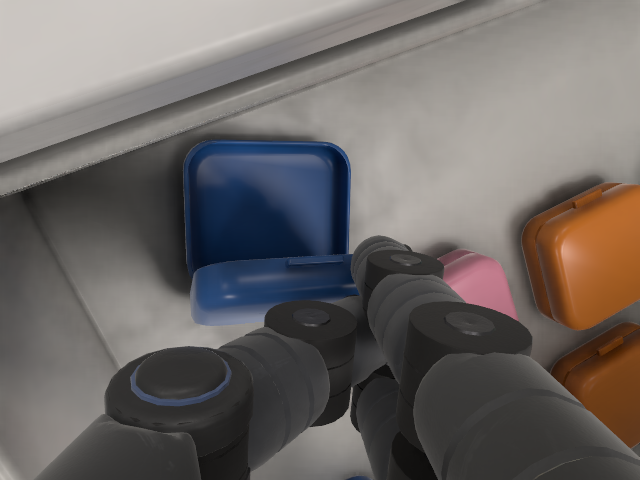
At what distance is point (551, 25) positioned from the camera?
267 millimetres

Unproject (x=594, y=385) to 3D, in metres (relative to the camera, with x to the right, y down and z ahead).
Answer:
(0.166, 0.088, 0.289)

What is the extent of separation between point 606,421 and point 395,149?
21.7 cm

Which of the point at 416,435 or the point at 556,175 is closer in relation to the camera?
the point at 416,435

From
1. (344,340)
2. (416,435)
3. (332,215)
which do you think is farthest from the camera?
(332,215)

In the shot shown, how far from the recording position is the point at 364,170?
0.249 meters

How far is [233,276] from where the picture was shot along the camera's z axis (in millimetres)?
155

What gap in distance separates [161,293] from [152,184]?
52 millimetres

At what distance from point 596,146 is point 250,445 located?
28.7cm

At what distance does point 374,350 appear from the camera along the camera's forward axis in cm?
13.0

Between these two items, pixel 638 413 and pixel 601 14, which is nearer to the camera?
pixel 601 14

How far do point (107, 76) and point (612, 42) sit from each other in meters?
0.312

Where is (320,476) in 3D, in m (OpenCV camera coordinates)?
(0.000, 0.136, 0.276)

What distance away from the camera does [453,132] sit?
0.855ft

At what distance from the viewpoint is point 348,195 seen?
23.3 centimetres

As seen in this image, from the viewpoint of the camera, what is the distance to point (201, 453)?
3.20 inches

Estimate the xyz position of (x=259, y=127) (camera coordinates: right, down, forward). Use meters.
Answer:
(-0.029, -0.054, 0.228)

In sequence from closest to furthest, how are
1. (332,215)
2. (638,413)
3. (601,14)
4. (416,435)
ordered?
(416,435) < (332,215) < (601,14) < (638,413)

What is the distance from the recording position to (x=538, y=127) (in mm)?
277

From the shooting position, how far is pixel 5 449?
113mm

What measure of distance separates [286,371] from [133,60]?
0.068 meters

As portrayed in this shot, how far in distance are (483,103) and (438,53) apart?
38mm

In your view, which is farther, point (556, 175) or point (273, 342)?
point (556, 175)
